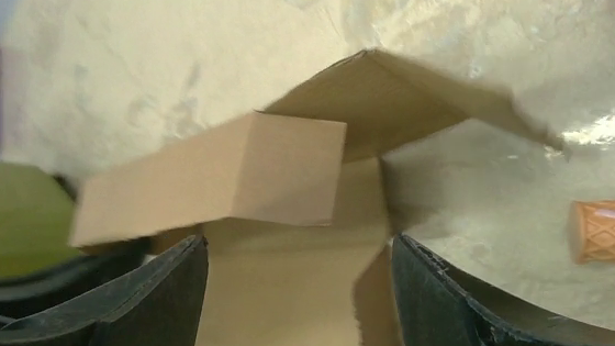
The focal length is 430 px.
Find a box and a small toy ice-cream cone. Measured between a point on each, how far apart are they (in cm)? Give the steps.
Box: at (278, 185), depth ≈ 16.6 cm
Small toy ice-cream cone: at (605, 229), depth ≈ 14.2 cm
Offset in the image plane ≈ 11.1 cm
Depth offset = 16.6 - 14.2 = 2.4 cm
Straight-line distance = √(offset in the image plane² + depth offset²) = √(11.1² + 2.4²) = 11.4 cm
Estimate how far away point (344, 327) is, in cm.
25.9
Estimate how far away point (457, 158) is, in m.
0.216
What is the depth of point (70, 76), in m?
0.545
